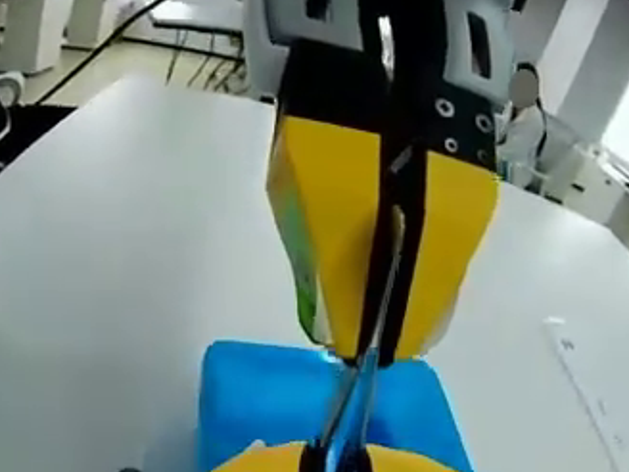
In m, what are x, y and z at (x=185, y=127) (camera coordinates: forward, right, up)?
(0.508, -0.172, 0.145)

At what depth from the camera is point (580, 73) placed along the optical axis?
10.339ft

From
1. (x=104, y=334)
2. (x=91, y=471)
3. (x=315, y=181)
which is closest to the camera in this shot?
(x=315, y=181)

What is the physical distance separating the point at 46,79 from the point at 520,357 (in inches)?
135.21

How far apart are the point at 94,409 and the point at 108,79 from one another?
329.1cm

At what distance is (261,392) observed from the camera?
0.194 meters

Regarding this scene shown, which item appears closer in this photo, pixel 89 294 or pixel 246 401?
pixel 246 401

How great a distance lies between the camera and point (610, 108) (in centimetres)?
334.1

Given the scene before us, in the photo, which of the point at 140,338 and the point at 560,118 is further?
the point at 560,118

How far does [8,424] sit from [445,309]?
0.211 meters

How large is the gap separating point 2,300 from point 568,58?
14.690 feet

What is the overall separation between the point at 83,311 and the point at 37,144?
26.1 centimetres

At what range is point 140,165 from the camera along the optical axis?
1.286 ft

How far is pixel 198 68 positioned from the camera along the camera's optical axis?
3434mm

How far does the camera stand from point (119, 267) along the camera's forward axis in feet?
0.881

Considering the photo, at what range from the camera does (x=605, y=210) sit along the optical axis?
2414 millimetres

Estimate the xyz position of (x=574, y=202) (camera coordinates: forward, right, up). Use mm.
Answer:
(2890, 2156, 318)

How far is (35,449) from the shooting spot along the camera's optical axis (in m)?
0.144

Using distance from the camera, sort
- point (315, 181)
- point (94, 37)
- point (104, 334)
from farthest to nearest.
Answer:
1. point (94, 37)
2. point (104, 334)
3. point (315, 181)

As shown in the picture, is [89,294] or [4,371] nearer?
[4,371]

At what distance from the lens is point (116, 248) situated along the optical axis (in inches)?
11.11

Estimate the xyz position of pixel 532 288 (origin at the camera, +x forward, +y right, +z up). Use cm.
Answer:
(44.0, 26.4, -6.1)

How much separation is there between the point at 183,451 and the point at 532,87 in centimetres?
240.2
